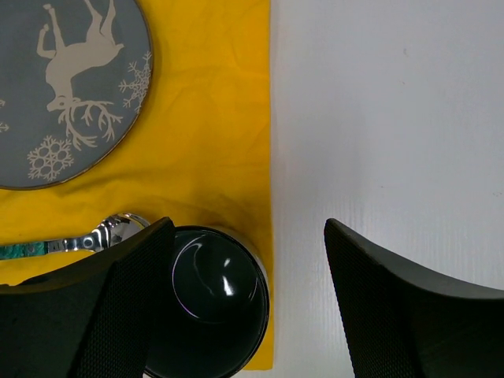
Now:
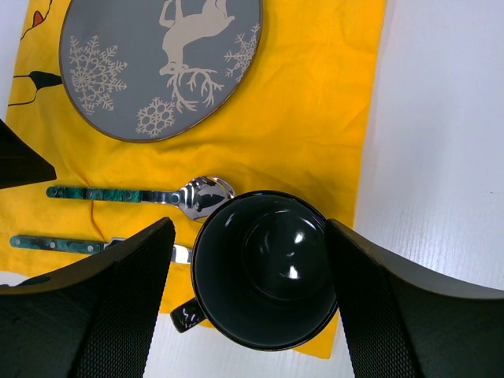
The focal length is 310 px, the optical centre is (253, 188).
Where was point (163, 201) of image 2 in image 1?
[75, 248]
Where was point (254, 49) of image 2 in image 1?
[149, 77]
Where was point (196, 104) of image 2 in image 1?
[95, 139]
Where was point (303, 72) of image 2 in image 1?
[203, 96]
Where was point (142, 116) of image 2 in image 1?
[34, 158]
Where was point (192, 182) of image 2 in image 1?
[104, 222]
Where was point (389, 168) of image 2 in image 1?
[296, 178]
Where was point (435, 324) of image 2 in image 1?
on the gripper
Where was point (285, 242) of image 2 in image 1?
[213, 264]
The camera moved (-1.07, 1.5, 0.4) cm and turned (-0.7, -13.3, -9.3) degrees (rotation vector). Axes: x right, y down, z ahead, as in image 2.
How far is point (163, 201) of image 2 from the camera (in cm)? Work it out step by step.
Match in image 1: (75, 248)
Lens distortion: small
Without the rotation = (75, 248) rotated by (0.7, 13.3, 9.3) degrees = (155, 217)
Disparity in y = 217 − 201 = 16 px
Pixels from centre = 217 − 188 = 29 px
Depth = (focal length × move down − pixels from centre × move ahead) ÷ disparity = (310 × 1.5 − 29 × 0.4) ÷ 16 = (465 − 11.6) ÷ 16 = 453.4 ÷ 16 = 28.3 cm
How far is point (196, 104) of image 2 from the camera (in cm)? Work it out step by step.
Match in image 1: (95, 139)
Lens distortion: small
Without the rotation = (95, 139) rotated by (0.7, 13.3, 9.3) degrees = (186, 122)
Disparity in y = 122 − 104 = 18 px
Pixels from centre = 122 − 188 = -66 px
Depth = (focal length × move down − pixels from centre × move ahead) ÷ disparity = (310 × 1.5 − (-66) × 0.4) ÷ 18 = (465 − (-26.4)) ÷ 18 = 491.4 ÷ 18 = 27.3 cm
